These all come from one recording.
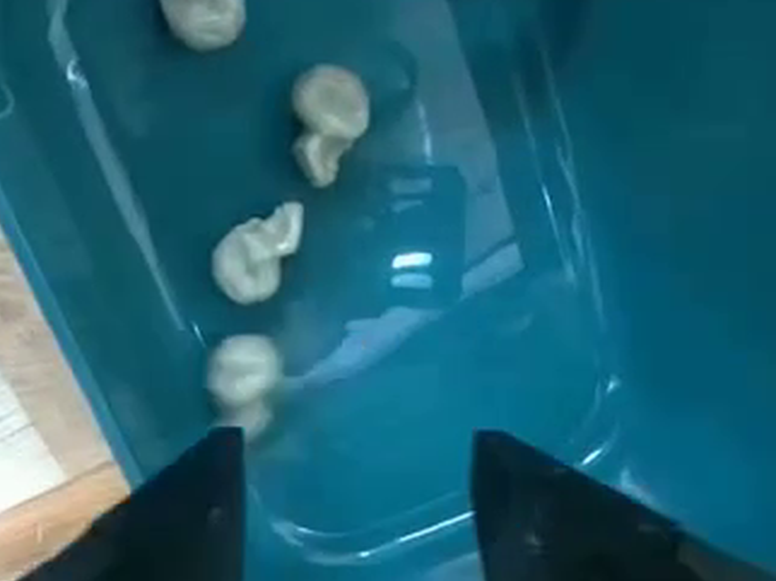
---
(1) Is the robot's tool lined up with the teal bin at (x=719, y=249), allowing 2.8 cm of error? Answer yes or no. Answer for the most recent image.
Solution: No
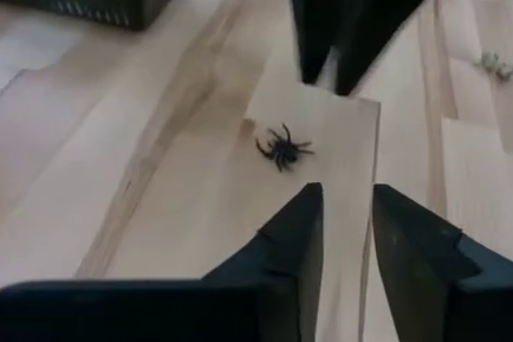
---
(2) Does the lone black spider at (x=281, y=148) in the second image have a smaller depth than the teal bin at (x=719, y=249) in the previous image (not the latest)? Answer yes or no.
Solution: No
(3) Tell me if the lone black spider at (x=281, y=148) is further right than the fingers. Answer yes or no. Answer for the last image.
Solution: No
